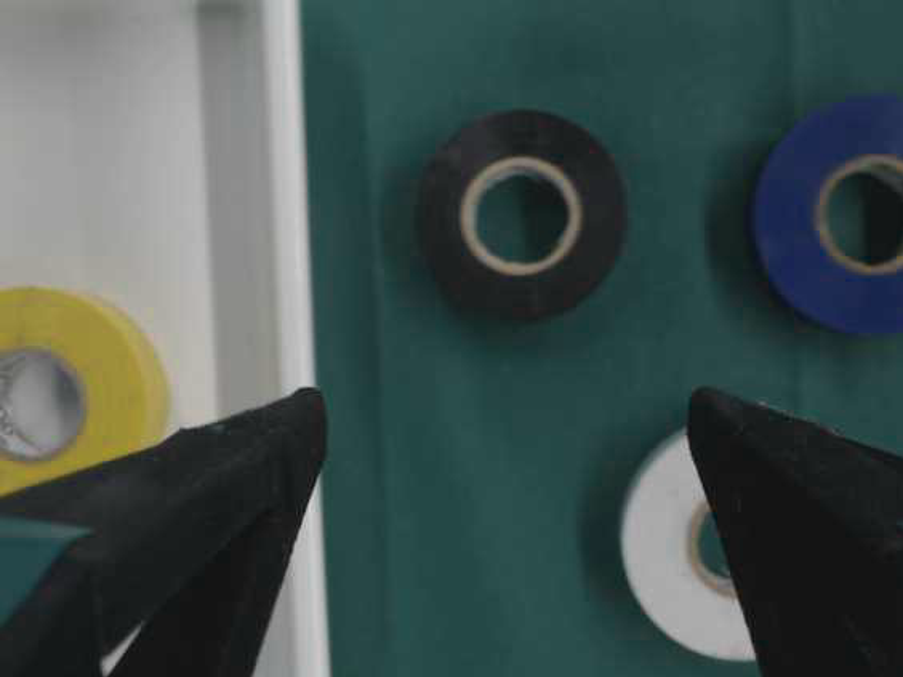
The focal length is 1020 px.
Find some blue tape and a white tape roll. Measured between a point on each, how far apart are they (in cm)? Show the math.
Blue tape: at (855, 303), depth ≈ 32.0 cm
White tape roll: at (689, 607), depth ≈ 32.4 cm
Offset in the image plane ≈ 10.9 cm
Depth offset = 32.4 - 32.0 = 0.4 cm
Straight-line distance = √(offset in the image plane² + depth offset²) = √(10.9² + 0.4²) = 10.9 cm
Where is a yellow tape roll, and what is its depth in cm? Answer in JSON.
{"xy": [108, 380], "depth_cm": 32.2}
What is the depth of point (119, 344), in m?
0.321
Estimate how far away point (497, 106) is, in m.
0.339
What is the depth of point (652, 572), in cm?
32.4
